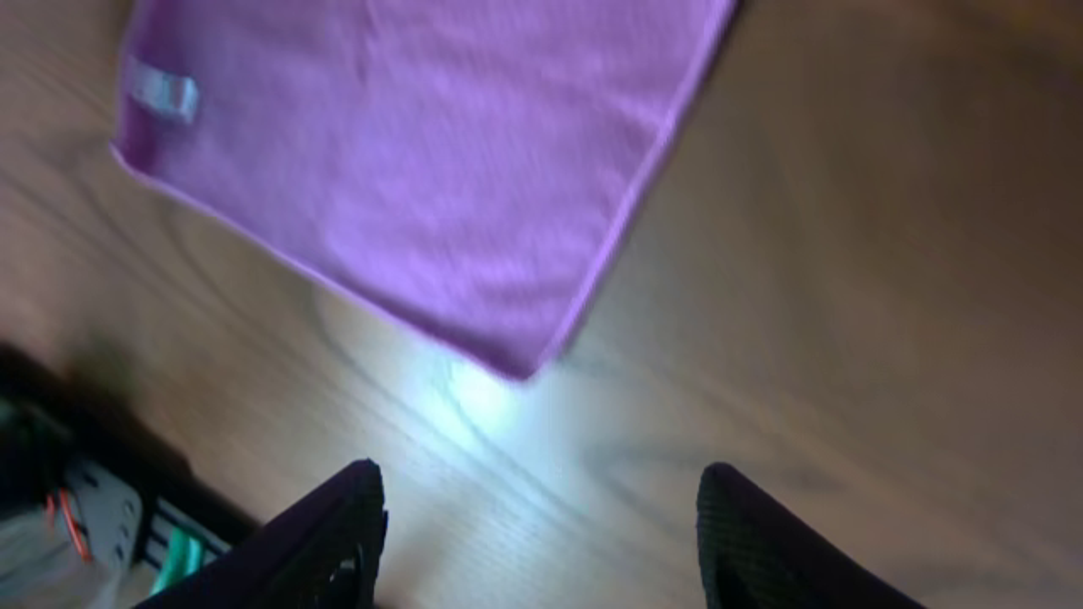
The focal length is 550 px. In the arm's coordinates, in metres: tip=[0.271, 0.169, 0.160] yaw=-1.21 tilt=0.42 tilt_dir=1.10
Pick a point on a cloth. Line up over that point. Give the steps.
Cloth: at (423, 137)
Going straight down, the gripper lands at: (644, 332)
Error right in the picture ≈ -0.110 m
Error up in the picture ≈ 0.093 m
Picture right, in the arm's axes = (cos(yaw), sin(yaw)) = (cos(-1.21), sin(-1.21)) = (0.353, -0.936)
Picture up, in the arm's axes = (-sin(yaw), cos(yaw)) = (0.936, 0.353)
Move = error right × picture right + error up × picture up = -0.110 × (0.353, -0.936) + 0.093 × (0.936, 0.353) = (0.048, 0.136) m
Goal = tip + move = (0.271, 0.169) + (0.048, 0.136) = (0.319, 0.305) m
Length of the move = √(0.048² + 0.136²) = 0.144 m
Lined up already (within 0.02 m)? 0.144 ≥ 0.02, so no
